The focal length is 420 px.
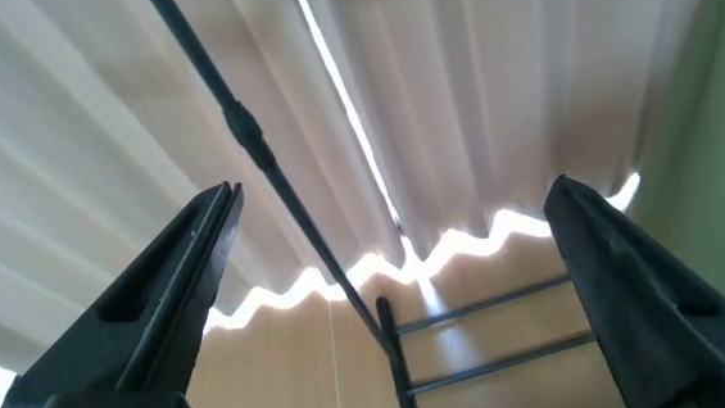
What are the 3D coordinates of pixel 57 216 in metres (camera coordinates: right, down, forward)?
(-0.683, 0.027, 0.936)

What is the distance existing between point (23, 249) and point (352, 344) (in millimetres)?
834

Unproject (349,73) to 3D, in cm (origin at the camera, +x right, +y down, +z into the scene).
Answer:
(-2.3, -23.7, 76.9)

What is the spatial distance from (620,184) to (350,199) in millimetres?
702

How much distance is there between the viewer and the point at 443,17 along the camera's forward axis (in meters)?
0.735

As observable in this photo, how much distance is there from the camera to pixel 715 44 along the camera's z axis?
809 millimetres

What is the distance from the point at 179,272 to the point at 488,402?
39.02 inches

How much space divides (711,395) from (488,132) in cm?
88.4

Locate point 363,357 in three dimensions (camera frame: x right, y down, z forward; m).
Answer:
(0.004, 0.404, 1.107)

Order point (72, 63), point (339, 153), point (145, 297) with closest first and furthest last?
1. point (145, 297)
2. point (72, 63)
3. point (339, 153)

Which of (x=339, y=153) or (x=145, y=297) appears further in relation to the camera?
(x=339, y=153)

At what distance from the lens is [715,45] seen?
811 millimetres

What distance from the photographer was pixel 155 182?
94.3cm

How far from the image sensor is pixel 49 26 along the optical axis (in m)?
0.659

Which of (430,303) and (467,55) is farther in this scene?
(430,303)

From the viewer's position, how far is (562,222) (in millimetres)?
153

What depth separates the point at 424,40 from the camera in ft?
2.487

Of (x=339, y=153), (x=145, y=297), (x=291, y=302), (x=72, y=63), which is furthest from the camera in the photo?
(x=291, y=302)

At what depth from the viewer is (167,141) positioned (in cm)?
84.3

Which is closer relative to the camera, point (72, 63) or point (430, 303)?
point (72, 63)

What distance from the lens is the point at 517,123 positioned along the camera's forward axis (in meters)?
0.921

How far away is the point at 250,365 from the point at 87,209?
59.7cm

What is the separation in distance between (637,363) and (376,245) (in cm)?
105.6
